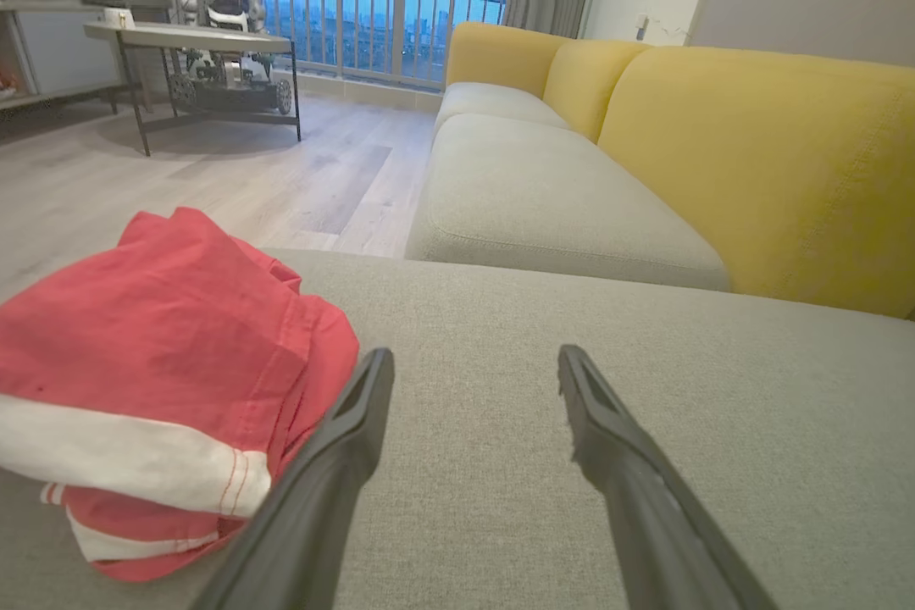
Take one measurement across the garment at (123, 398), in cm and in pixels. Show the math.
True size ≈ 17.6 cm
Edges: (46, 501), (242, 241)
Size in pixels = sqrt((242 - 46)^2 + (501 - 241)^2) = 326 px
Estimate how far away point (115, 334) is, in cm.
18.2
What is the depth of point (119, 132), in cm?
188.1
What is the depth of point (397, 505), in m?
0.231
